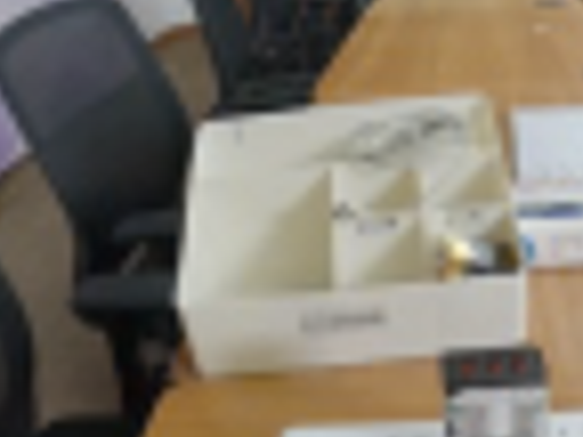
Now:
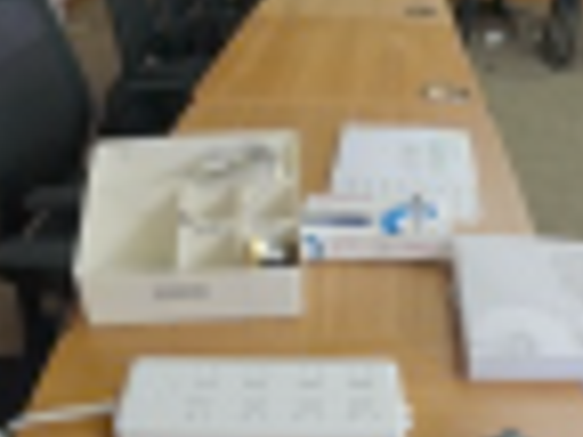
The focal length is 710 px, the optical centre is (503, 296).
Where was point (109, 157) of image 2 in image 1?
[219, 139]
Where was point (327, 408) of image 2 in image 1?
out of view
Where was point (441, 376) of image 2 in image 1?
out of view
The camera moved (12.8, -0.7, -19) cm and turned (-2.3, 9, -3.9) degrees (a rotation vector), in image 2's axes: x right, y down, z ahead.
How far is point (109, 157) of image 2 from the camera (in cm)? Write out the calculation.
In image 1: (219, 139)
Lens distortion: too large to triangulate
Depth by eye: about 61.8 cm
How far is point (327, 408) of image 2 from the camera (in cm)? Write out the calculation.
In image 1: out of view, so can't triangulate
Depth by eye: about 50.5 cm
